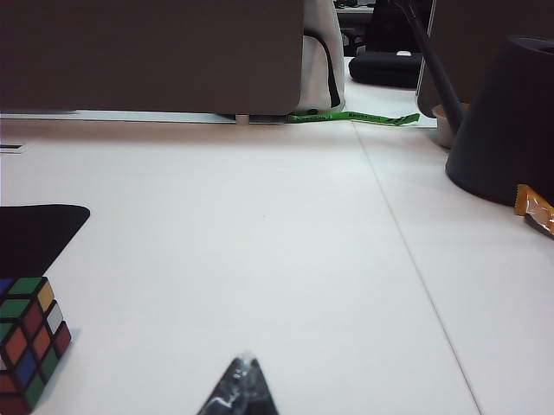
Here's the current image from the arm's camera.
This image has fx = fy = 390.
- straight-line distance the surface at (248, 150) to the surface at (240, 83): 13 cm
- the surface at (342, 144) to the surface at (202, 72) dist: 26 cm
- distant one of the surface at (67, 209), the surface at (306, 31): The surface at (306, 31)
